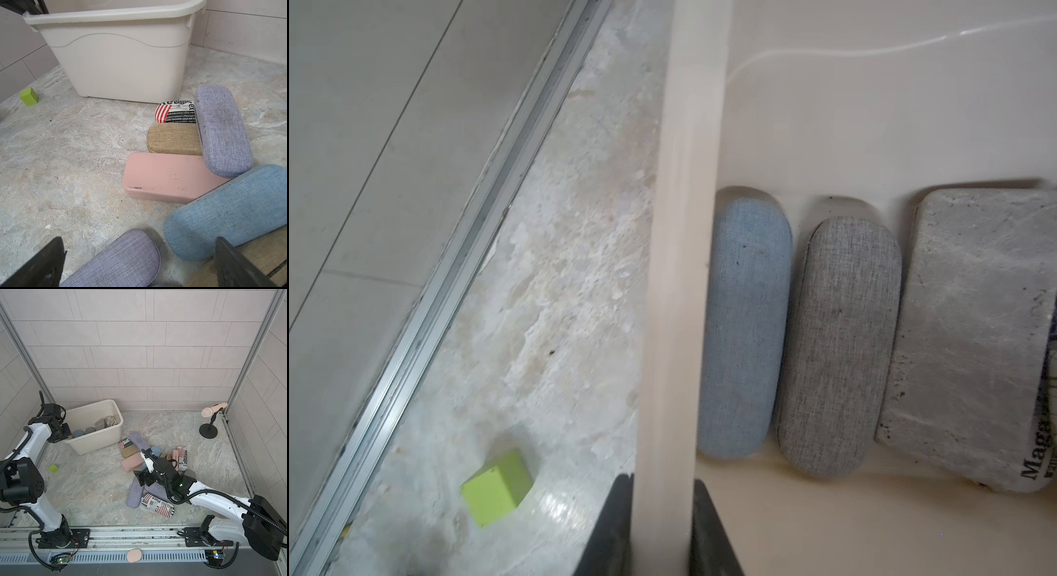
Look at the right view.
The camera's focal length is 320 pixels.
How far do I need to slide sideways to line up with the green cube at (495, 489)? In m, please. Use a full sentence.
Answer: The side-to-side move that centers the gripper on the green cube at (495, 489) is 0.104 metres to the left.
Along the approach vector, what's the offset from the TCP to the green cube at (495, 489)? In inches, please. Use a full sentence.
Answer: To be level with the green cube at (495, 489), the gripper must still advance 3.0 inches.
